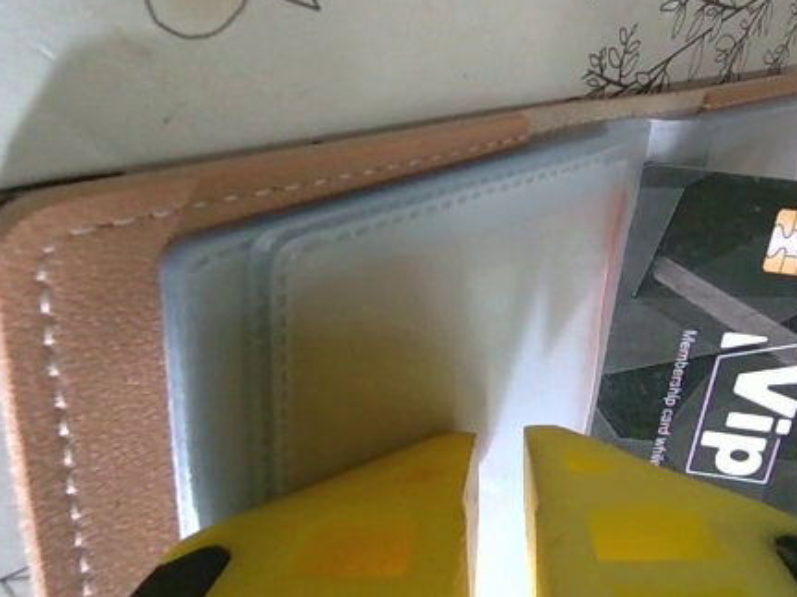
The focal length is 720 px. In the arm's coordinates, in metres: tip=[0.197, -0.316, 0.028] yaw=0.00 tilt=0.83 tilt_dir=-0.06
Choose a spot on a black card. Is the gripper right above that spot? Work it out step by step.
Black card: at (759, 311)
Spot straight below the gripper: (473, 445)
Offset right in the image ≈ 0.047 m
Offset up in the image ≈ 0.004 m
Image right, in the arm's axes = (cos(yaw), sin(yaw)) = (cos(0.00), sin(0.00)) = (1.000, 0.000)
Image up, in the arm's axes = (-sin(yaw), cos(yaw)) = (0.000, 1.000)
Move = offset right · image right + offset up · image up = 0.047 · (1.000, 0.000) + 0.004 · (0.000, 1.000) = (0.047, 0.004) m
Goal = tip + move = (0.197, -0.316) + (0.047, 0.004) = (0.244, -0.312) m
Distance to move = √(0.047² + 0.004²) = 0.047 m
Lined up (within 0.02 m)? 0.047 ≥ 0.02, so no
